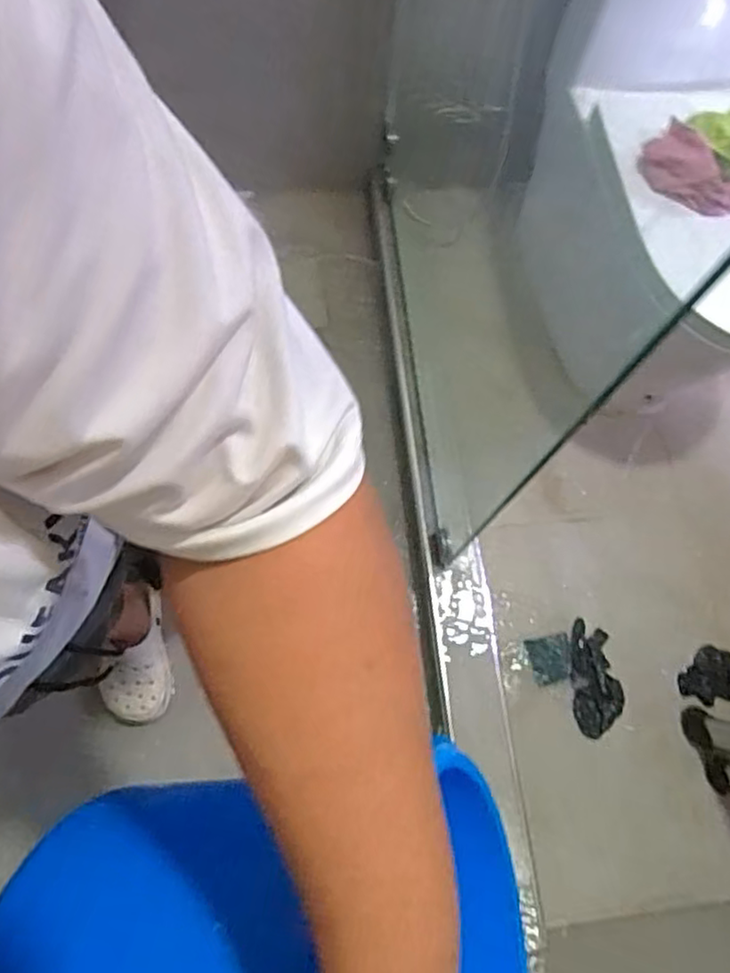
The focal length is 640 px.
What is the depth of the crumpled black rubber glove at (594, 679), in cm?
107.3
